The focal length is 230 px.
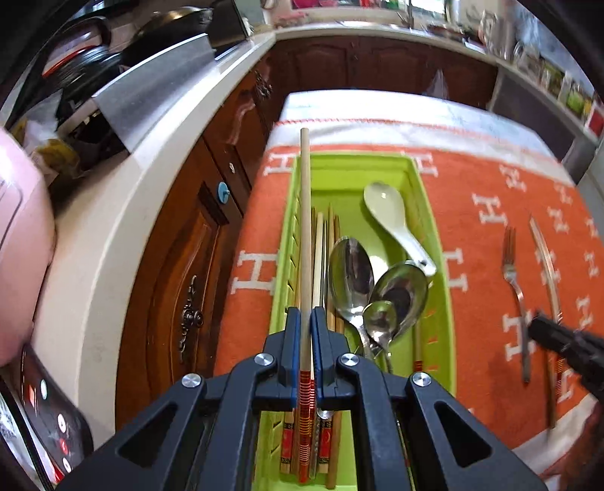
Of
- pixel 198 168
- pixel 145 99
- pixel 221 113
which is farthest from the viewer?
pixel 221 113

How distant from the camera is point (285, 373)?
2.80 inches

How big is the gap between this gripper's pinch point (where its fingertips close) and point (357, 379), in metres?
0.066

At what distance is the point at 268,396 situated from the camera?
0.064 metres

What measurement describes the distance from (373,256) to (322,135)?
7.79 inches

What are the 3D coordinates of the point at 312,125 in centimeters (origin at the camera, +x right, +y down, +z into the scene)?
(1.8, -19.6, 31.0)

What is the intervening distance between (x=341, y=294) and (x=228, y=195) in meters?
0.296

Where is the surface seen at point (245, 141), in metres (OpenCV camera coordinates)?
(-0.121, -0.254, 0.461)

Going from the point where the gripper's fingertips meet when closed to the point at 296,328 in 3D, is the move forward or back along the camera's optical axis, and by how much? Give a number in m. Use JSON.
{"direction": "back", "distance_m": 0.032}

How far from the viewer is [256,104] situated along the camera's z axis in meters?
0.516

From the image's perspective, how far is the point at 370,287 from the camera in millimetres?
165

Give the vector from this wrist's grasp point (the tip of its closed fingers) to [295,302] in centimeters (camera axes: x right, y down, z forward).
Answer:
(-0.4, 0.1, 4.8)

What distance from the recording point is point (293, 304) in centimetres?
17.3

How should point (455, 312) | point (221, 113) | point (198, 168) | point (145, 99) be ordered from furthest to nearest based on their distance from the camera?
point (221, 113), point (198, 168), point (145, 99), point (455, 312)

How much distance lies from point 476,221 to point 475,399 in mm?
182

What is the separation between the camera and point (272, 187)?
252 mm

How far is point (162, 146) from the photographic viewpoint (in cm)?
17.7

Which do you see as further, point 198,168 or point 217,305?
point 217,305

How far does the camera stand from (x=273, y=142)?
0.983 feet

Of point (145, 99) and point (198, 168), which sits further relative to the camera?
point (198, 168)

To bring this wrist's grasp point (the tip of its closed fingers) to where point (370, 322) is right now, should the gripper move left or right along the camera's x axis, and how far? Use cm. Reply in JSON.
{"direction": "right", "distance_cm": 5.0}

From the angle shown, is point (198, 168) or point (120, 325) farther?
point (198, 168)

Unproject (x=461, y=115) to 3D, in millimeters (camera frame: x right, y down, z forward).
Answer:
(323, -284, 318)

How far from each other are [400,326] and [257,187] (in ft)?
0.680

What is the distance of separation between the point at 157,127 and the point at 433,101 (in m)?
0.500

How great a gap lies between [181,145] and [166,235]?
0.101m

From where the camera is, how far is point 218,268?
1.139 feet
